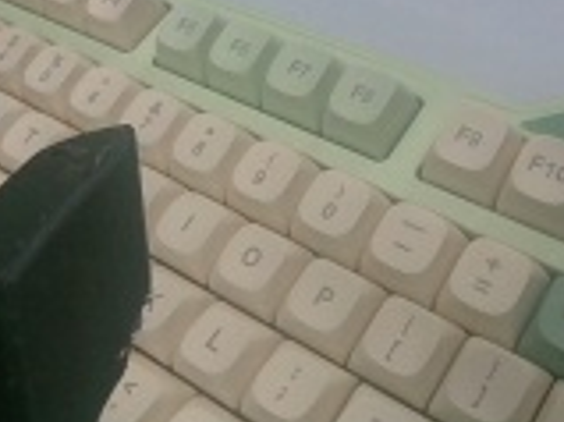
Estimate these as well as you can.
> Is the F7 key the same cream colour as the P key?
No, it's green.
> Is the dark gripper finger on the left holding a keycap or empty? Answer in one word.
Empty
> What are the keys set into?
A light green keyboard case
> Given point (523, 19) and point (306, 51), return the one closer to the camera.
point (306, 51)
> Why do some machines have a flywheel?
A flywheel stores energy as it spins, which helps keep the machine's speed steady.
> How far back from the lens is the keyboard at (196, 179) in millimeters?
around 183 mm
